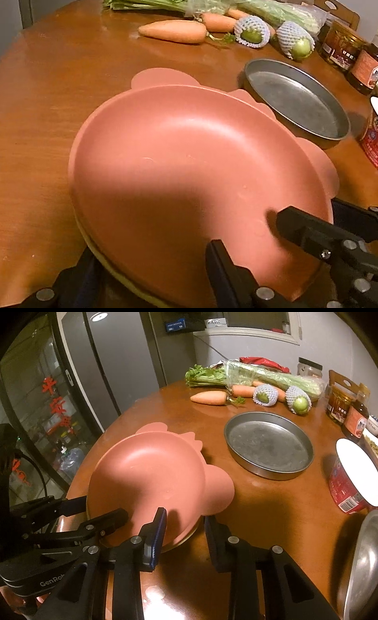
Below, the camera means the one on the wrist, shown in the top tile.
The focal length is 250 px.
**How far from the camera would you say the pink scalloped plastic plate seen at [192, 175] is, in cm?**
The depth is 15.1 cm.

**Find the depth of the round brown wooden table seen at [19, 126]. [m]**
Close to 0.166 m.

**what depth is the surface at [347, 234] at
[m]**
It's 0.097 m away.

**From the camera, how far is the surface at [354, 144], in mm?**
259 mm from the camera.

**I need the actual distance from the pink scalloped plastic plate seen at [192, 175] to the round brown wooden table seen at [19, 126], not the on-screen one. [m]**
Roughly 0.145 m.

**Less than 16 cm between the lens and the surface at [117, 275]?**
yes

